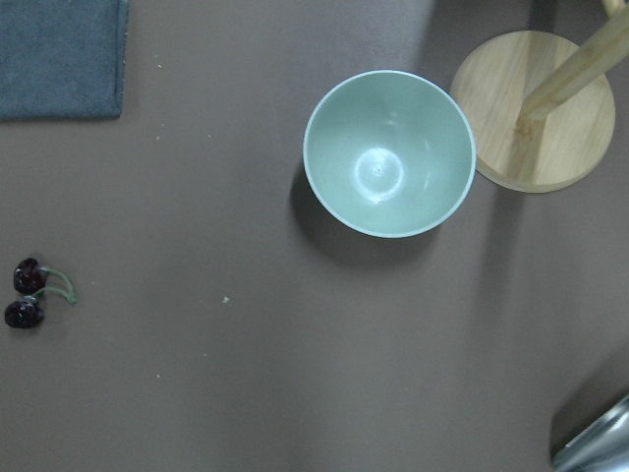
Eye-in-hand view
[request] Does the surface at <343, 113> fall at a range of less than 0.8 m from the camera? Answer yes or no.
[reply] Yes
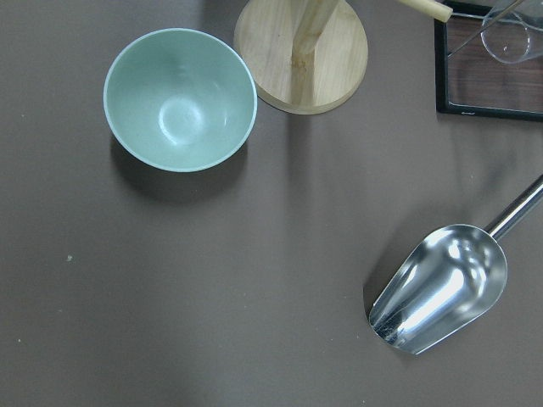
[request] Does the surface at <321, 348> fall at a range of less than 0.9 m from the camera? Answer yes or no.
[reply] Yes
